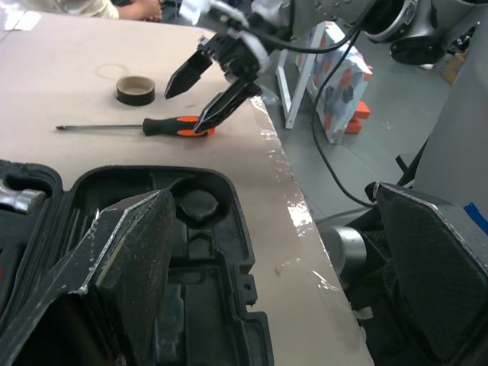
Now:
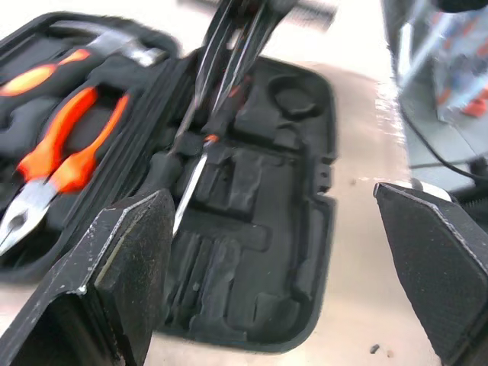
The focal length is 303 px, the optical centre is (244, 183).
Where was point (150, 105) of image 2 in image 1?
[35, 262]
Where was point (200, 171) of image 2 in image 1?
hidden
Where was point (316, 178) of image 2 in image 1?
[240, 293]
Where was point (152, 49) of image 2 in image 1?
[26, 190]
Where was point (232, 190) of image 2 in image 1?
[156, 338]
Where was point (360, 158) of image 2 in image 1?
[276, 243]
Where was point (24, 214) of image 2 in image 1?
out of view
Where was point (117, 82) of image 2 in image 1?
out of view
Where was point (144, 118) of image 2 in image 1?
[30, 282]
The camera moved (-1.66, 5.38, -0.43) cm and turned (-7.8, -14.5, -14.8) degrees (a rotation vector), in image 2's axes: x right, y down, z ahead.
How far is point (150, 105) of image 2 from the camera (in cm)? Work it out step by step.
Same point in image 1: (35, 262)
Lens distortion: small
Without the rotation = (35, 262) rotated by (7.8, 14.5, 14.8) degrees = (129, 174)
Parallax in y = 174 − 105 = 69 px
Pixels from centre = 174 − 183 = -9 px
Depth = (focal length × move down − pixels from centre × move ahead) ÷ parallax = (303 × 5.38 − (-9) × (-0.43)) ÷ 69 = (1630.14 − 3.87) ÷ 69 = 1626.27 ÷ 69 = 23.6 cm
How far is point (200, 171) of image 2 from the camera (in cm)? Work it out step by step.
Same point in image 1: hidden, so can't triangulate
Depth by eye ≈ 21.5 cm
